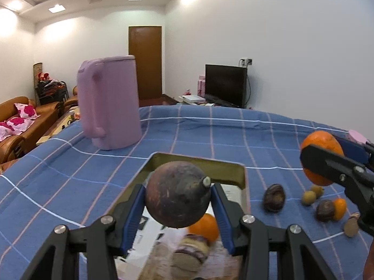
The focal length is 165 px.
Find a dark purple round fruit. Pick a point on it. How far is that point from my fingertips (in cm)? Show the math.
Where the fingertips would meet: at (177, 189), depth: about 13.1 cm
Dark purple round fruit: at (177, 193), depth: about 9.7 cm
Ahead = object depth - fingertip depth = 9.7 - 13.1 = -3.4 cm
Right of the fingertips: about 0.0 cm
Down from the fingertips: about -0.6 cm
Straight-line distance = sqrt(ahead^2 + right^2 + down^2) = sqrt((-3.4)^2 + 0.0^2 + (-0.6)^2) = 3.5 cm
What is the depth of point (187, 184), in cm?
9.9
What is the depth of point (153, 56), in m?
3.859
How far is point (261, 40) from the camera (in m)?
1.245
